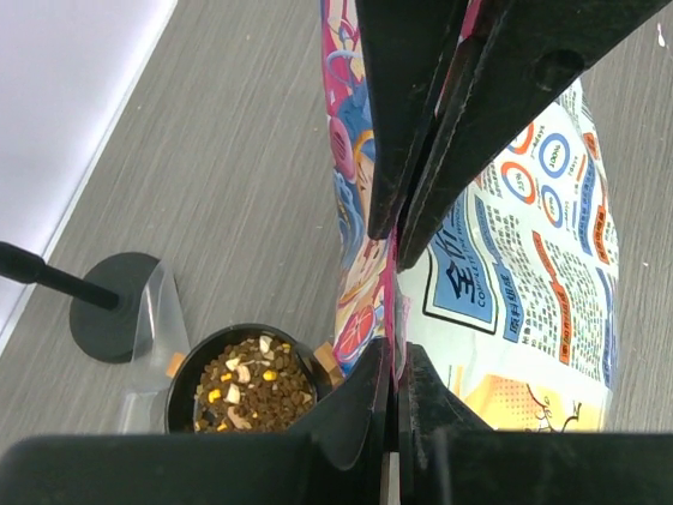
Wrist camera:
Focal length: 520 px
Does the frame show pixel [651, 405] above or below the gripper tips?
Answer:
below
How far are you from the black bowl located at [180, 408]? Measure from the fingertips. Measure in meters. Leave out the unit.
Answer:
0.333
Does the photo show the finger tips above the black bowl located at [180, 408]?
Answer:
yes
